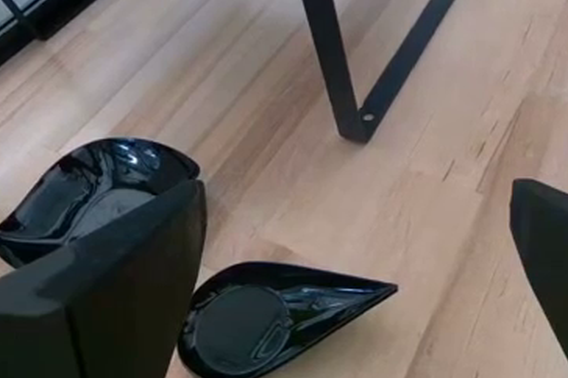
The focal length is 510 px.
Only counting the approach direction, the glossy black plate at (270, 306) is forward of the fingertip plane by 8 cm.
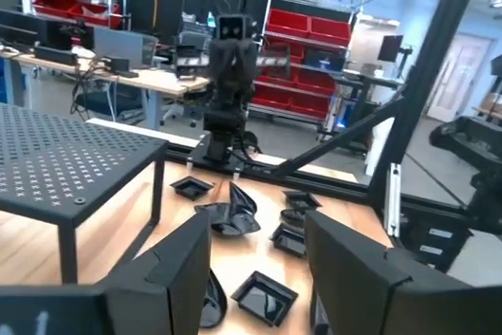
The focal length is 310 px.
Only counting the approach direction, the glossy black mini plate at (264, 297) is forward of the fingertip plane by 20 cm.
